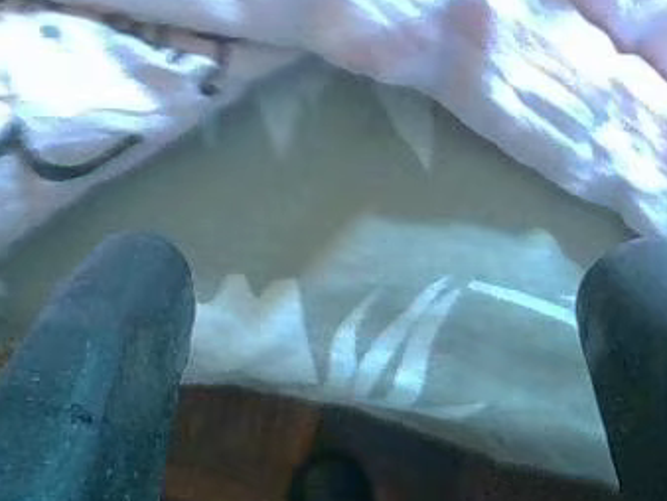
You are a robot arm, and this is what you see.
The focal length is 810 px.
Checking: how far is pixel (154, 58) from my camera right now?
7.6 inches

What's the depth of pixel (318, 10) in this frame?
7.6 inches

Distance of pixel (383, 389) from the lens?
10.1 inches

